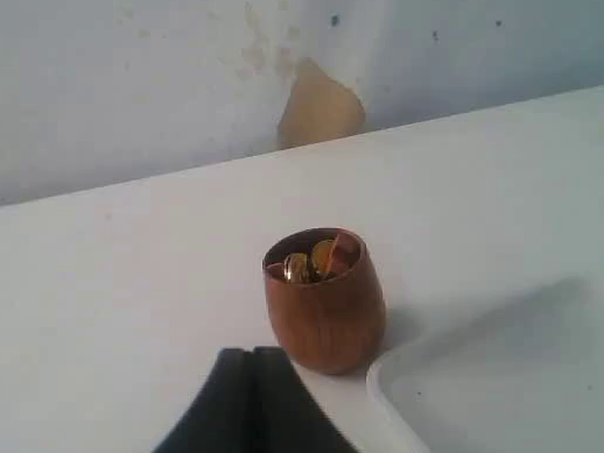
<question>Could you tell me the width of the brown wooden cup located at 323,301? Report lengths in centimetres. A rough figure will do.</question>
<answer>~7 cm</answer>
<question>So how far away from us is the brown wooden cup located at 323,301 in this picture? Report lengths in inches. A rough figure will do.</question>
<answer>~13 in</answer>
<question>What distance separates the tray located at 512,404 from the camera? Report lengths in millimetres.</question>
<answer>~317 mm</answer>
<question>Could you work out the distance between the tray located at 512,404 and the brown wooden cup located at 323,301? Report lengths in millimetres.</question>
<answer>~115 mm</answer>
